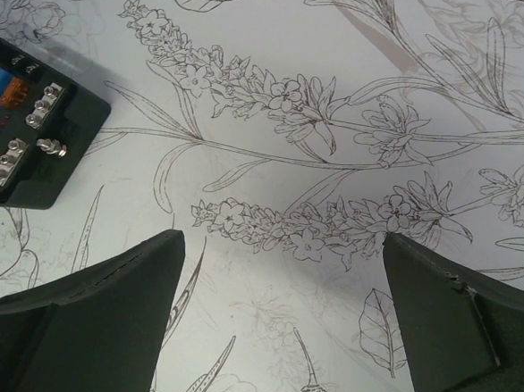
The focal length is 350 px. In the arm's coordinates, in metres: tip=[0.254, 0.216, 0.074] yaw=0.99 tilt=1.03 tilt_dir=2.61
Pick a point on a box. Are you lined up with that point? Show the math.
Box: at (36, 133)
Where the gripper would land if it went straight down: (289, 243)
Gap right in the picture ≈ -0.150 m
Gap up in the picture ≈ 0.066 m
Picture right, in the arm's axes = (cos(yaw), sin(yaw)) = (cos(0.99), sin(0.99)) = (0.549, 0.836)
Picture up, in the arm's axes = (-sin(yaw), cos(yaw)) = (-0.836, 0.549)
Move = gap right × picture right + gap up × picture up = -0.150 × (0.549, 0.836) + 0.066 × (-0.836, 0.549) = (-0.138, -0.089) m
New position = tip + move = (0.254, 0.216) + (-0.138, -0.089) = (0.116, 0.127) m
Length of the move = √((-0.138)² + (-0.089)²) = 0.164 m
Lined up (within 0.02 m)? 0.164 ≥ 0.02, so no
